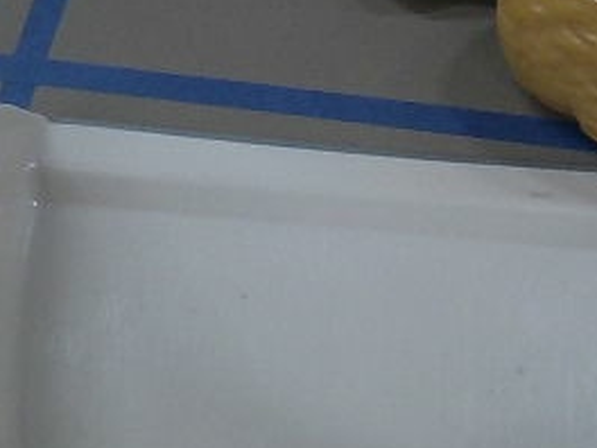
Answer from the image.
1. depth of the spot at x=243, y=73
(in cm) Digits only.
31.2
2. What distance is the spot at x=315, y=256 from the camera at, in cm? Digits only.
27.5
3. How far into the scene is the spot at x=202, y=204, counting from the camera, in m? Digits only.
0.282
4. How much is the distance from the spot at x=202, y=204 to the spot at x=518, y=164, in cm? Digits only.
8.8
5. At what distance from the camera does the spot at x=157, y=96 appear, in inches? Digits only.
12.1
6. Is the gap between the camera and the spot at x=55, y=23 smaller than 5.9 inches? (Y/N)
N
